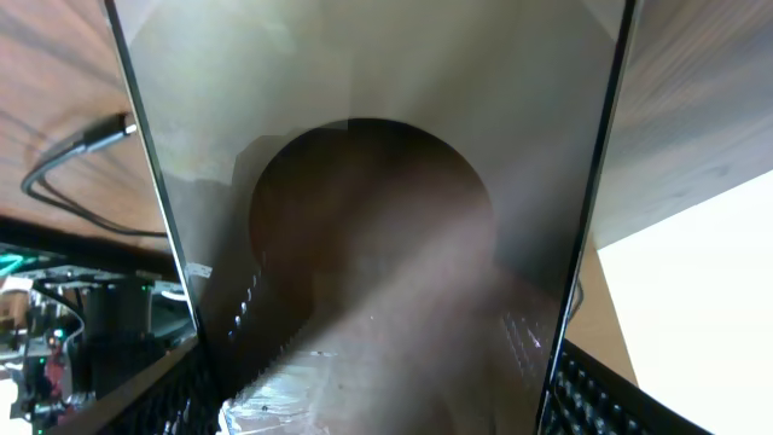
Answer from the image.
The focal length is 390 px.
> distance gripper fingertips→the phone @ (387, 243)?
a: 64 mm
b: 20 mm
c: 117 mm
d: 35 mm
d
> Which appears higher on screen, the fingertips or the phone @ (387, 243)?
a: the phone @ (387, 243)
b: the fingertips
a
